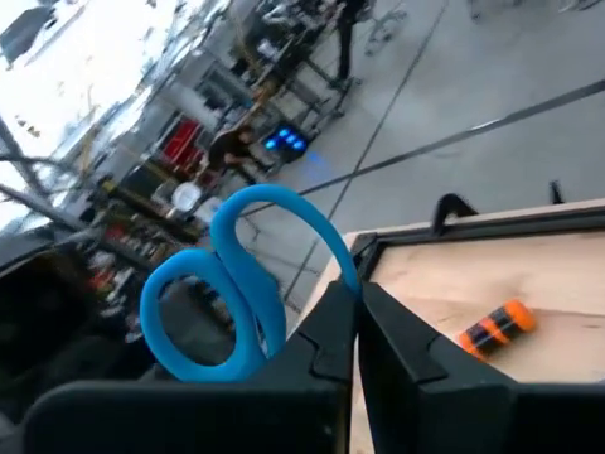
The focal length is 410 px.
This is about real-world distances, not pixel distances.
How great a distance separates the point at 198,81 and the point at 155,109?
22.22 inches

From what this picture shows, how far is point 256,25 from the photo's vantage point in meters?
4.45

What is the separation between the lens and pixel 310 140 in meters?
5.14

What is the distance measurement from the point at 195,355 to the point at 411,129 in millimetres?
3197

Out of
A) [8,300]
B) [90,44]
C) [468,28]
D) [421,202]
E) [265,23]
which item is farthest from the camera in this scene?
[265,23]

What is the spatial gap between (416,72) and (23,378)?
404.7 centimetres

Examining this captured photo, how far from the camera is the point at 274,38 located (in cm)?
455.7

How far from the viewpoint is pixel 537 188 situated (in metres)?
1.75

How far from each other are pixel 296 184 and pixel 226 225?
4.52 meters

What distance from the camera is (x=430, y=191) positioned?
95.30 inches

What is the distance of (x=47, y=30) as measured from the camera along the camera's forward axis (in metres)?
3.62

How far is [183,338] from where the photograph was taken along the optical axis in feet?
0.57

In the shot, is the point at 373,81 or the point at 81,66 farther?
the point at 373,81

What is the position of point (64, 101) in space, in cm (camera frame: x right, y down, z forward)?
(-236.5, -125.1, 415.4)

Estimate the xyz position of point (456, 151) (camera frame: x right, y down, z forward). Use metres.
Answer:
(0.930, -0.452, 2.439)

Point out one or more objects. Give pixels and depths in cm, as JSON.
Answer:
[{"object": "orange paint bottle", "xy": [495, 328], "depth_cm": 42.1}, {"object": "wooden counter", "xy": [594, 271], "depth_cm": 40.1}]

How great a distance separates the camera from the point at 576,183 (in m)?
1.59

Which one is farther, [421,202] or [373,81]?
[373,81]
